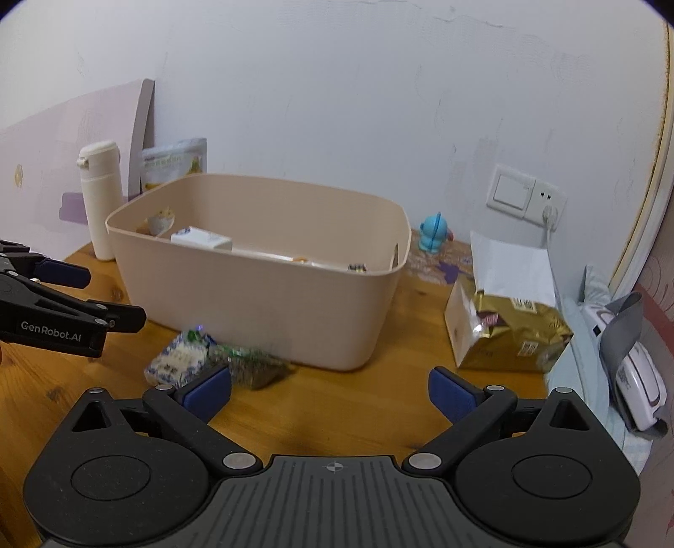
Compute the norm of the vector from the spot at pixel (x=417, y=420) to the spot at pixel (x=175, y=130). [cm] 76.0cm
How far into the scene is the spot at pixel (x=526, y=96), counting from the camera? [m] 0.417m
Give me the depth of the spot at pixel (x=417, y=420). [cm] 25.9cm
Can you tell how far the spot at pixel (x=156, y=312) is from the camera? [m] 0.289m
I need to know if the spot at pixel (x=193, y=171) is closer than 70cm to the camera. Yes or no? yes
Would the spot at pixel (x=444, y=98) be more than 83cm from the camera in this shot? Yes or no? no
